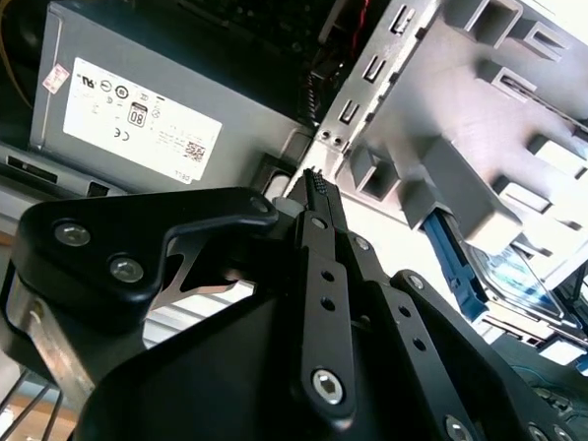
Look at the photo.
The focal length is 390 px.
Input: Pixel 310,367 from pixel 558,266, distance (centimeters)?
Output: 48.4 centimeters
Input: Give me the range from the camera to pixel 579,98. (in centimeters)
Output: 34.0 centimeters
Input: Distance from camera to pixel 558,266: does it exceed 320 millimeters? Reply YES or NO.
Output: YES
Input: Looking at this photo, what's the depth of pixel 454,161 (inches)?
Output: 12.7 inches
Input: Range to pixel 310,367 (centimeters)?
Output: 6.5 centimeters
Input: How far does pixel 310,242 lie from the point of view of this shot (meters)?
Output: 0.108 meters
